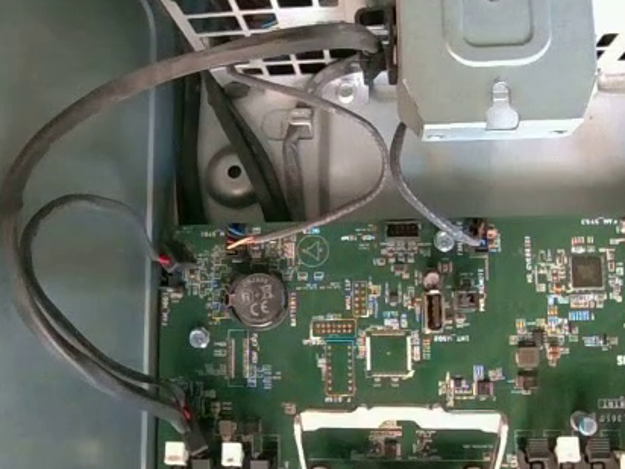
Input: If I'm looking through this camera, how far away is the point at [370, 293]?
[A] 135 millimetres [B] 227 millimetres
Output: B
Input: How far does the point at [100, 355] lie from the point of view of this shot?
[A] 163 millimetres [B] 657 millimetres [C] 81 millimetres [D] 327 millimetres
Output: A
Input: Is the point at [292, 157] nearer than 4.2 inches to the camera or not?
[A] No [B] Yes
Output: A
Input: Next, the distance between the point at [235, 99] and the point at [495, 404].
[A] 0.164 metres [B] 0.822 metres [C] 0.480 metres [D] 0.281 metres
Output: A
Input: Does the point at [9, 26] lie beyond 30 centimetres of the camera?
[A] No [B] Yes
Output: A
